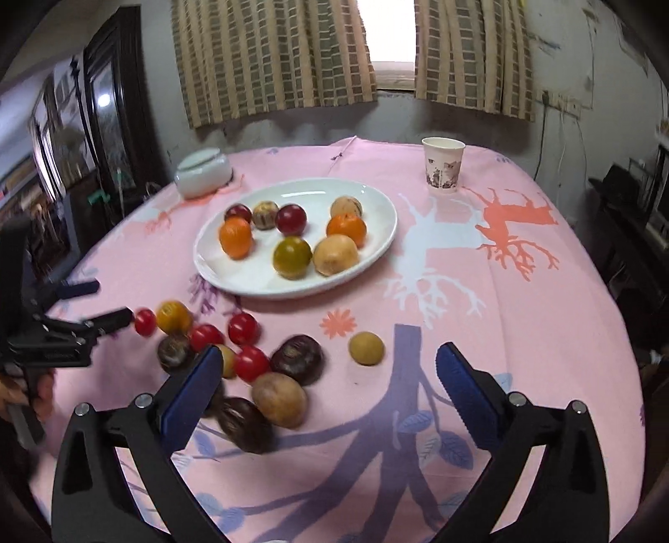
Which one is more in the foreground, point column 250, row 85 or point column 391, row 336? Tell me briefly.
point column 391, row 336

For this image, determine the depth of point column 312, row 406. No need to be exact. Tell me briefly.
7 inches from the camera.

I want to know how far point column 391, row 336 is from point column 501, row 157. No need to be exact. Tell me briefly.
21 inches or so.

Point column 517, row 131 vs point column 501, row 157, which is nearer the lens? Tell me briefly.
It's point column 501, row 157.

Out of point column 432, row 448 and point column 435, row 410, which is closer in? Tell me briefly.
Point column 432, row 448 is closer.

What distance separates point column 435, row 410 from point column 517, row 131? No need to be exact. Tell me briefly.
roughly 43 inches

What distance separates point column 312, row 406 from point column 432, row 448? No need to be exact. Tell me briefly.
Around 4 inches, point to point.

